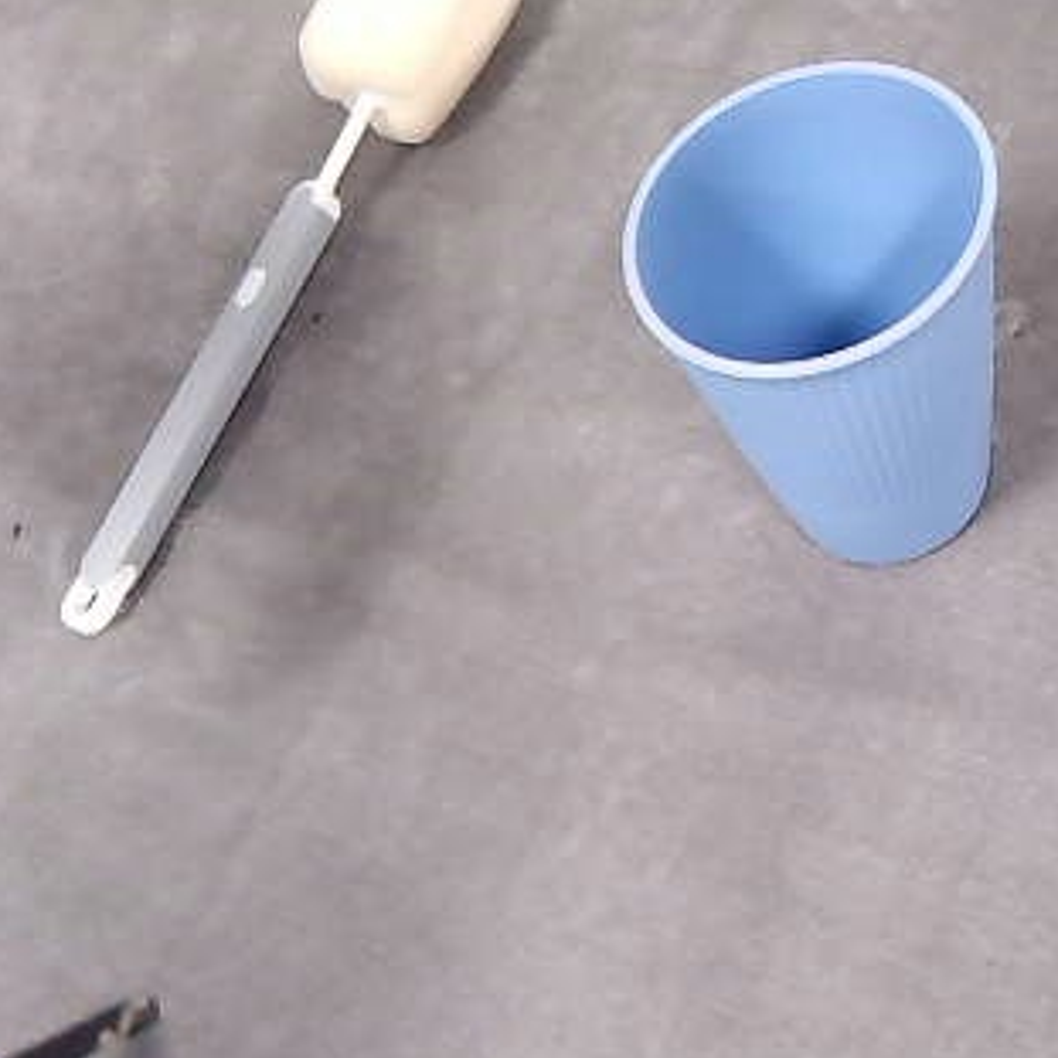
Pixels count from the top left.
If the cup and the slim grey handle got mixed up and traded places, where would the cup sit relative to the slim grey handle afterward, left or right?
left

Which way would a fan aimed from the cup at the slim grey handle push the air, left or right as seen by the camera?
left

